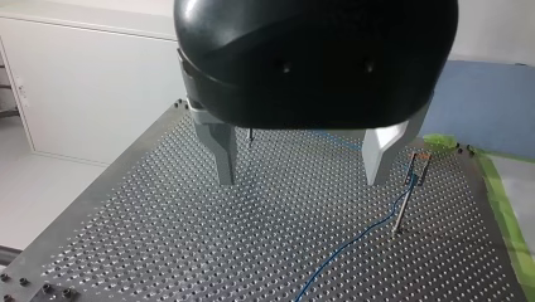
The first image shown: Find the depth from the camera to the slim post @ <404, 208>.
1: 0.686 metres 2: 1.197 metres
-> 1: 0.686 metres
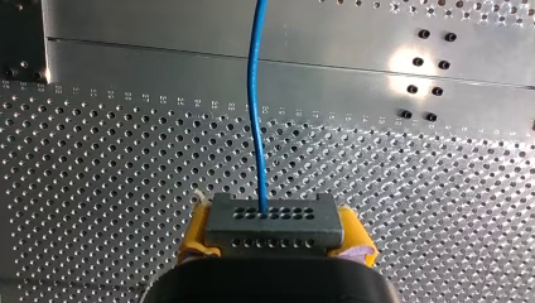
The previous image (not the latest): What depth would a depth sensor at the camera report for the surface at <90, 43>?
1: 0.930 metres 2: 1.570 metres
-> 2: 1.570 metres
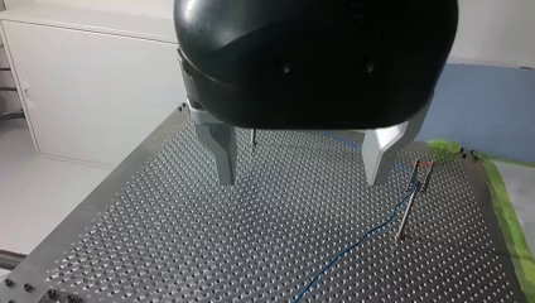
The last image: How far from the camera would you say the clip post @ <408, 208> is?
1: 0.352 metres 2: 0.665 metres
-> 2: 0.665 metres
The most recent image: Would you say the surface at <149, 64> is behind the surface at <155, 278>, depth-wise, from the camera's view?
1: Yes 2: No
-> 1: Yes
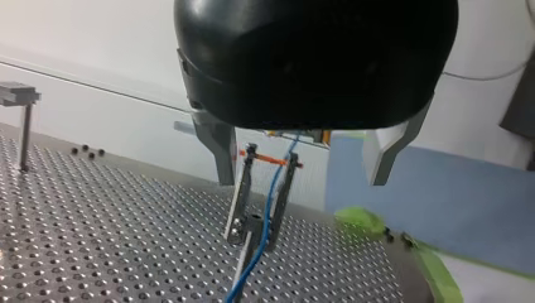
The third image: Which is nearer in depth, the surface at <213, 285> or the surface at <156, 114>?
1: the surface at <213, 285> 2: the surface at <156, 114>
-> 1: the surface at <213, 285>
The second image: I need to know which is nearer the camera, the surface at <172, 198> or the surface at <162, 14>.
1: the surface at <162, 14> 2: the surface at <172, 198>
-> 1: the surface at <162, 14>
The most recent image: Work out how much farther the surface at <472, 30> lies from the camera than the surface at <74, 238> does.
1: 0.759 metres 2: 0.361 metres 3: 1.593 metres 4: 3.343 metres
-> 1: 0.759 metres
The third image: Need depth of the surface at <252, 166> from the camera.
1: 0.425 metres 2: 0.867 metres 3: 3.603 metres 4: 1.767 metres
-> 2: 0.867 metres
